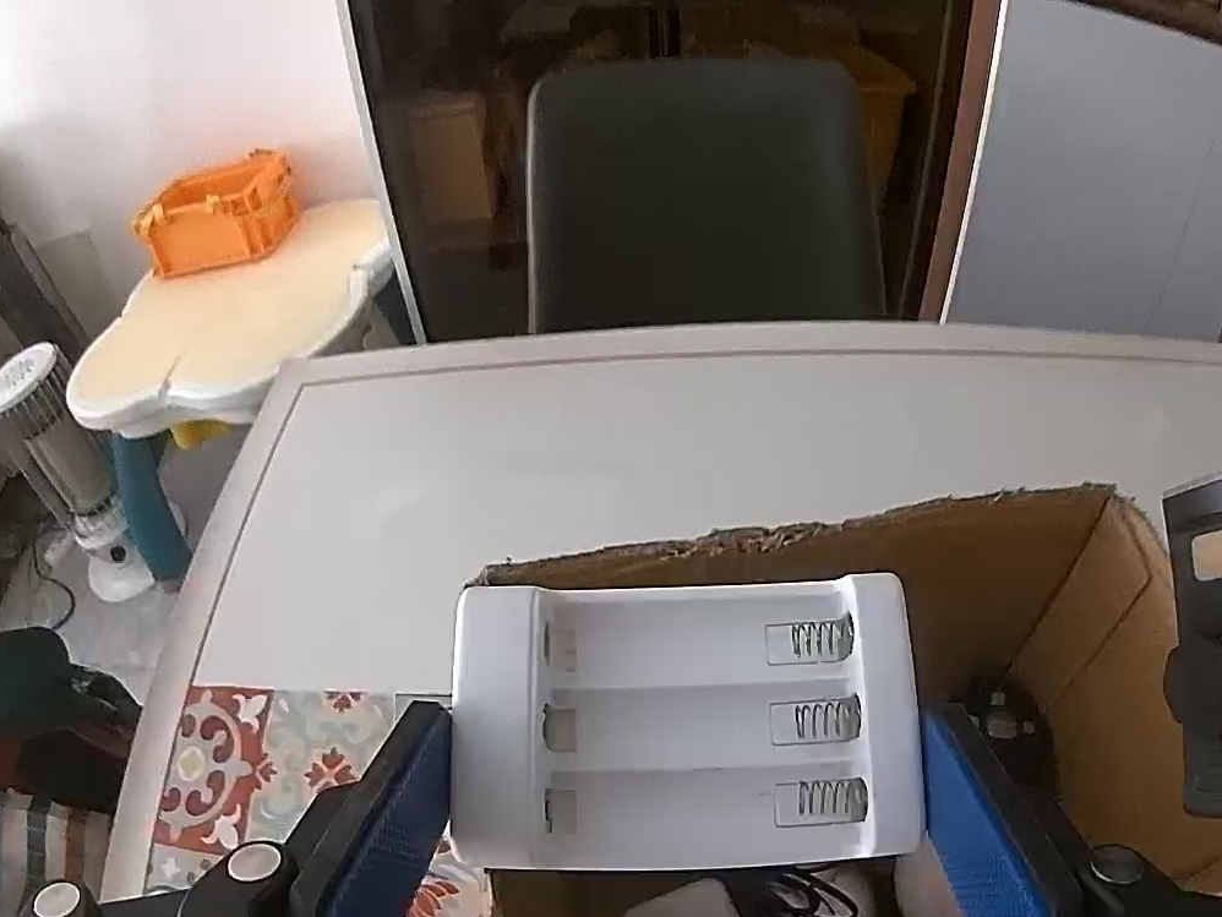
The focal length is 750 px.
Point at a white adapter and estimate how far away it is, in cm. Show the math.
Position in the image: (628, 727)
Opposite edges: (679, 588), (688, 868)
Apparent span = √((688 − 679)² + (868 − 588)²) = 280 px
Real span ≈ 4.4 cm
Depth = focal length × real span ÷ apparent span = 750 × 4.4 ÷ 280 = 11.8 cm
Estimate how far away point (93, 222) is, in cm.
122.9
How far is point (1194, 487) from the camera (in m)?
0.13
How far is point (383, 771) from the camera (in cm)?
8.9
